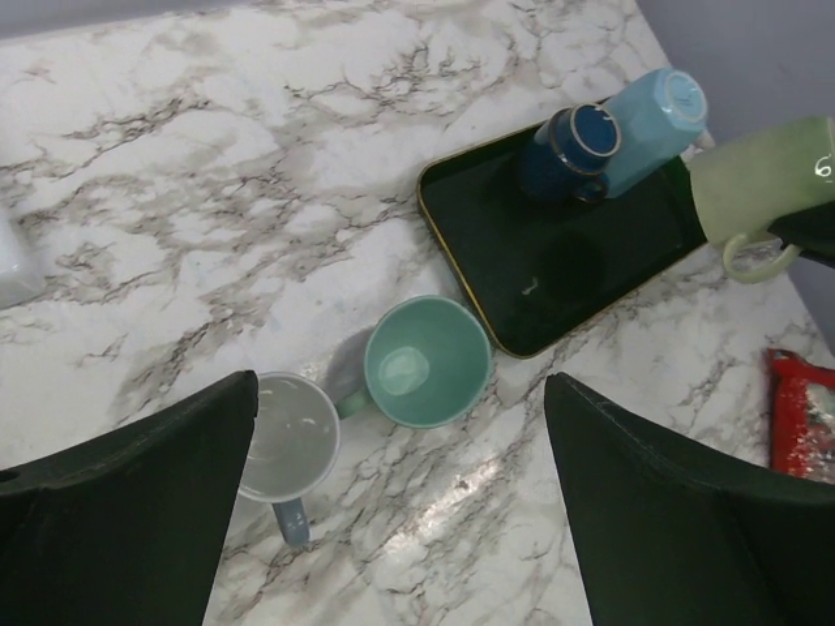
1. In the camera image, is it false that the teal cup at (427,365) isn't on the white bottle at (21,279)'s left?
no
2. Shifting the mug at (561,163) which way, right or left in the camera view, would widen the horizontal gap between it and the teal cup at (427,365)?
right
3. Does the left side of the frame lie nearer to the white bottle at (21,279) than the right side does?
yes
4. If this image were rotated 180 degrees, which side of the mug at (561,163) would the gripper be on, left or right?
right
